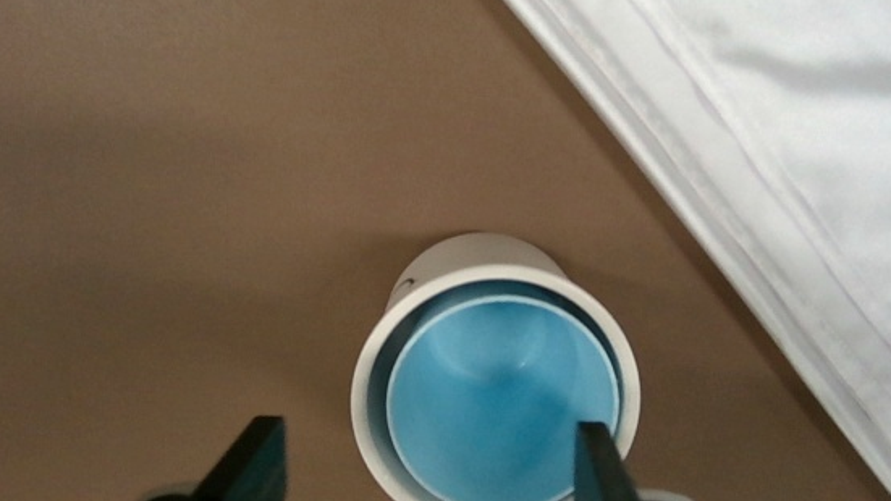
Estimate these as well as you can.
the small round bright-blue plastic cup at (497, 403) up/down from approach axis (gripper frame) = 2.2cm down
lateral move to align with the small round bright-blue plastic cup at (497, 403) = 2.2cm right
